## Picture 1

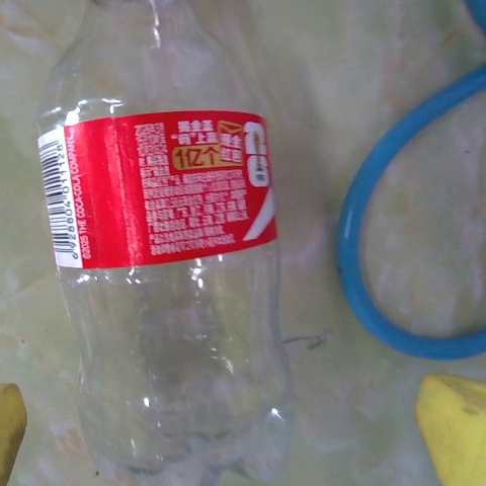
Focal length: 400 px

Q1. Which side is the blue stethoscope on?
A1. Right

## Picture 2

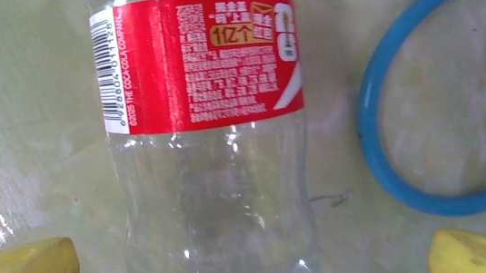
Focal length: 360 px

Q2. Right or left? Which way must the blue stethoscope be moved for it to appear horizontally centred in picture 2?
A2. Left

